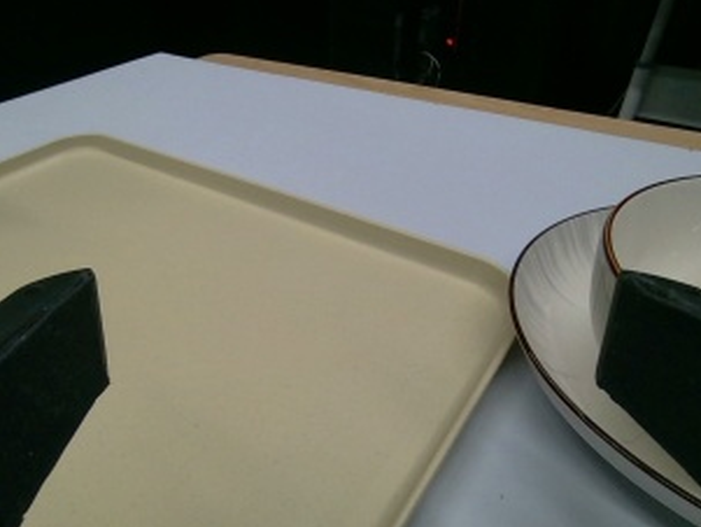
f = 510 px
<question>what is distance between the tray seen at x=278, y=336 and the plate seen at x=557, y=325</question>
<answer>That's roughly 12.2cm.</answer>
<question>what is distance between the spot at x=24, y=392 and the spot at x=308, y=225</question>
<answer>That's roughly 24.5cm.</answer>
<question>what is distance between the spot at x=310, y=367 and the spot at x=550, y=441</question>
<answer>That's roughly 9.5cm.</answer>
